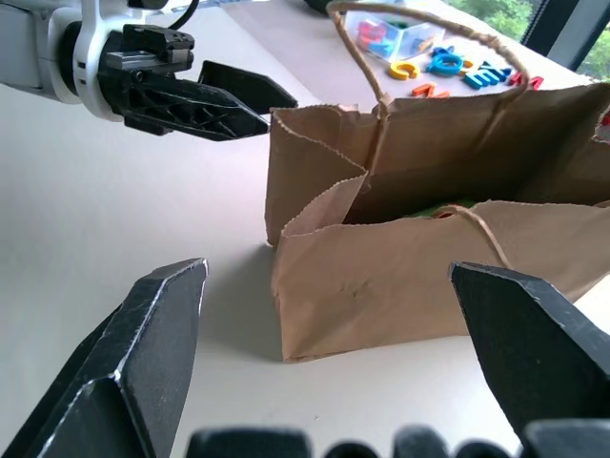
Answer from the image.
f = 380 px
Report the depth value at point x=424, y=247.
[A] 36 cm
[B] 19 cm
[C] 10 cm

B

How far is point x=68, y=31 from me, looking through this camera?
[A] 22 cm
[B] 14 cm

A

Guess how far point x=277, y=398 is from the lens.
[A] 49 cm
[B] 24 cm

B

